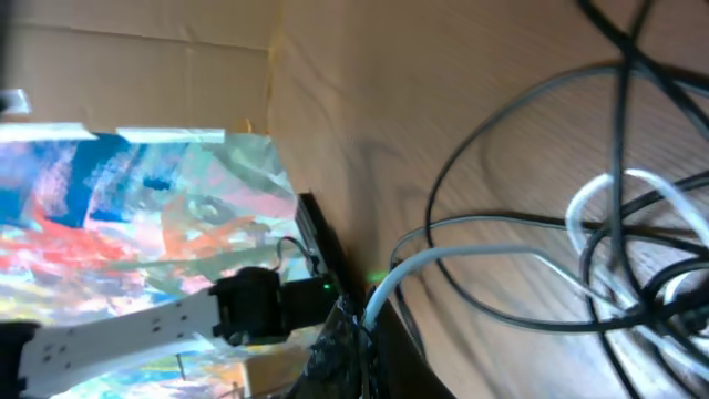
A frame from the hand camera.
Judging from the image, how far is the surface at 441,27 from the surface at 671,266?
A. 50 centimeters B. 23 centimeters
B
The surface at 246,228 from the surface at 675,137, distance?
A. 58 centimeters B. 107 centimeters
B
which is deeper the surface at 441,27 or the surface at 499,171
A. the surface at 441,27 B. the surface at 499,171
A
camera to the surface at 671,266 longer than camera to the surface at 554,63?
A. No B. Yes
A
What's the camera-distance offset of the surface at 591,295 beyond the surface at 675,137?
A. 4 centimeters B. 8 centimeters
A
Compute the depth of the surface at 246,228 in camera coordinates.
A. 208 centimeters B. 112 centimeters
B
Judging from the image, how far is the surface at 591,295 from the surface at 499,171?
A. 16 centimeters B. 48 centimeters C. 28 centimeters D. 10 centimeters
D
